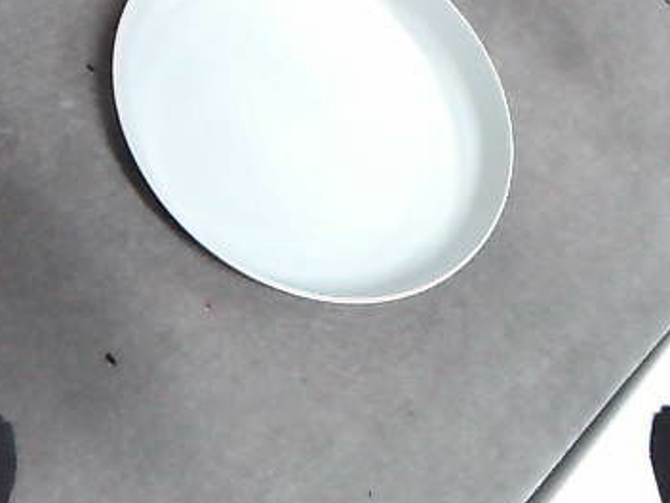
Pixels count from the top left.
Q1. So how far away from us is the spot at pixel (594, 122) in this picture?
A1. 46.2 cm.

Q2. Looking at this photo, is the spot at pixel (73, 292) farther from the camera than the spot at pixel (286, 164)?
A2. No.

Q3. How far do you reckon the spot at pixel (286, 164) is from the spot at pixel (434, 305)?
A3. 9.1 cm.

Q4. If I'm looking through this camera, how far away is the spot at pixel (434, 305)?
A4. 38.4 cm.

Q5. Report the depth value at the spot at pixel (488, 326).
A5. 39.1 cm.

Q6. Give me the range from the camera to the spot at pixel (632, 340).
A6. 42.1 cm.

Q7. Tell me if the spot at pixel (326, 122) is beyond 63 cm from the camera.
A7. No.

